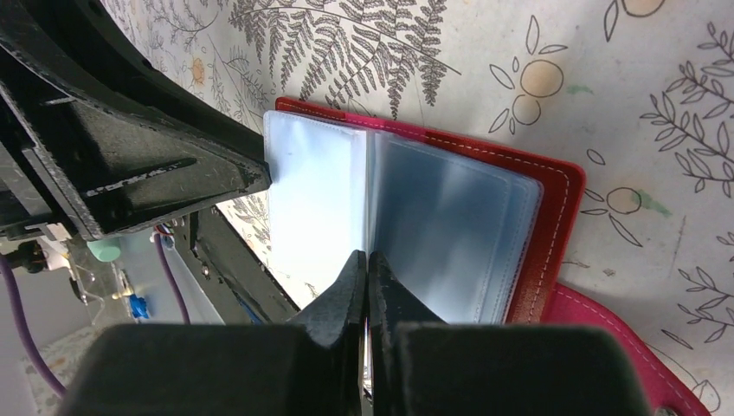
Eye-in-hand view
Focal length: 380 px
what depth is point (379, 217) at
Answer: I'd say 0.159 m.
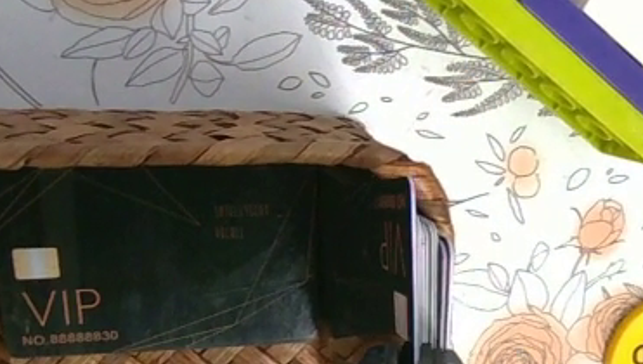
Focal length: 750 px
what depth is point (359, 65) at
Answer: I'd say 0.227 m.
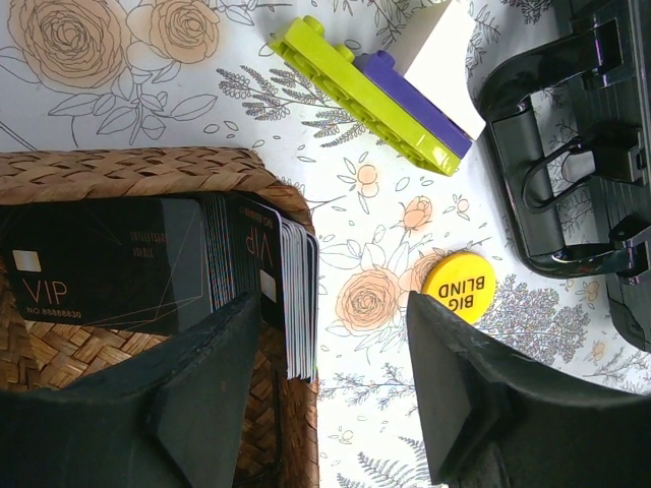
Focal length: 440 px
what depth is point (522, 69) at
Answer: I'd say 0.205 m.
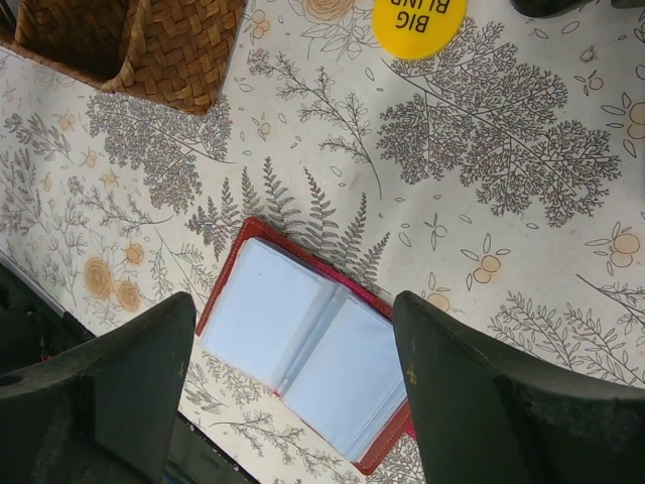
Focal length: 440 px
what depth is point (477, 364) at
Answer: I'd say 0.085 m.
